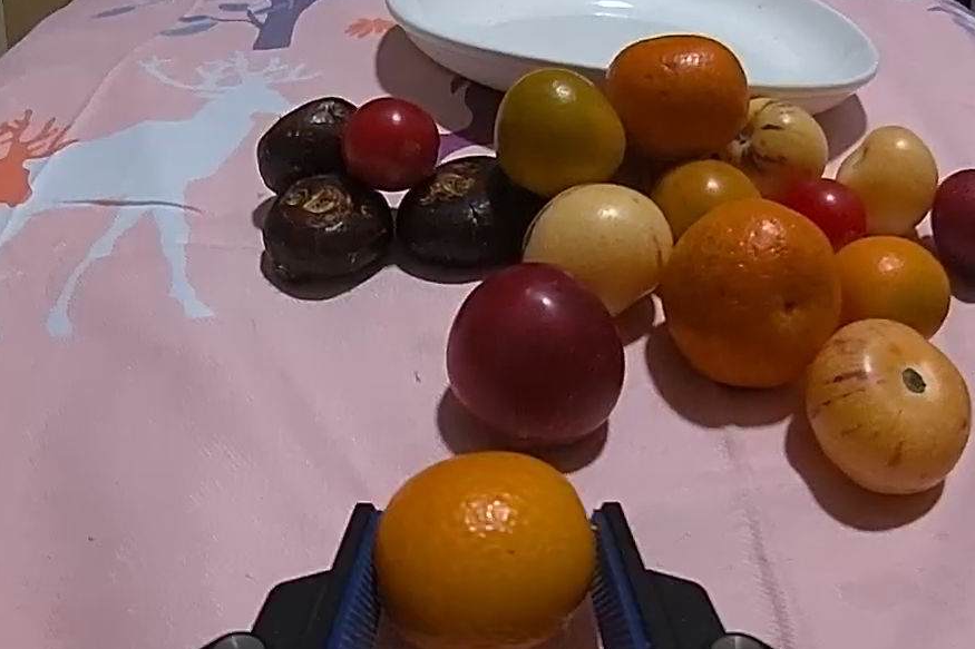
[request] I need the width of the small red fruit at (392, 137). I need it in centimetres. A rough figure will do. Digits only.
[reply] 3
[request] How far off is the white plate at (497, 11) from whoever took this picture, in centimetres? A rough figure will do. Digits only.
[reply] 37
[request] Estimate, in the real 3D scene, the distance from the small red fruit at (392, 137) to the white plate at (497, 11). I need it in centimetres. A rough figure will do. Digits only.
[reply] 23
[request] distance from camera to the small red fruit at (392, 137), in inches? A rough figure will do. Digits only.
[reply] 8
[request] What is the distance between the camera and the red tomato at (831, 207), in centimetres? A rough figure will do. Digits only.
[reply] 20
